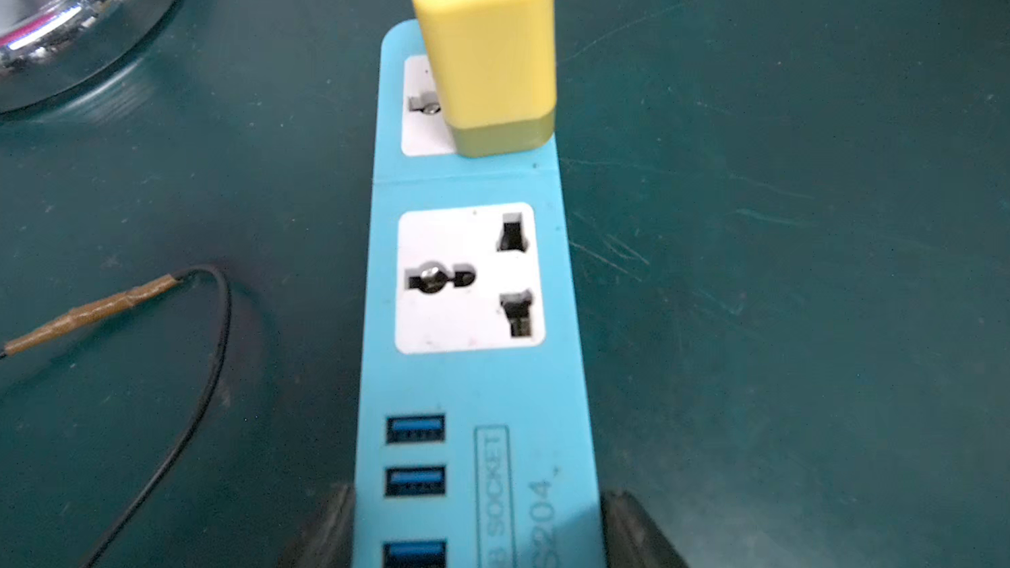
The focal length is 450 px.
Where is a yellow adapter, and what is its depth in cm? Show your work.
Location: (483, 50)
Edges: (415, 13), (553, 9)
Size in the image = sqrt((553 - 415)**2 + (13 - 9)**2) = 138 px
Real size ~ 2.4 cm
Distance = focal length * real size / size in the image = 450 * 2.4 / 138 = 7.8 cm
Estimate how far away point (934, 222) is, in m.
0.13
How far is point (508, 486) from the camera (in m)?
0.08
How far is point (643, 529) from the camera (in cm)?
8.1
